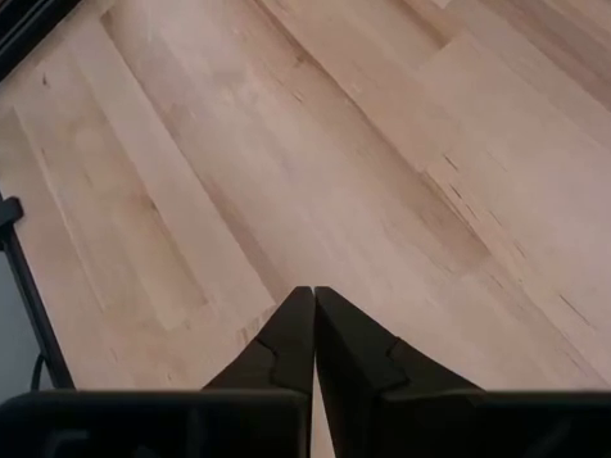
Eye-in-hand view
Where along the depth axis is the spot at (299, 45), counting from the camera? Report lengths in centimetres. Answer in JSON. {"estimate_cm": 35}
Where along the depth axis is the spot at (112, 285), counting from the camera? Report lengths in centimetres. Answer in JSON. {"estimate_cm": 36}
Where along the depth axis is the spot at (173, 254), counting from the camera? Report lengths in centimetres. Answer in JSON. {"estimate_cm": 35}
Where along the depth axis is the spot at (315, 267), counting from the camera? Report lengths in centimetres. Answer in JSON. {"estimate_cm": 31}
Where along the depth axis is the spot at (580, 94), counting from the camera? Report lengths in centimetres. Answer in JSON. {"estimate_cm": 28}
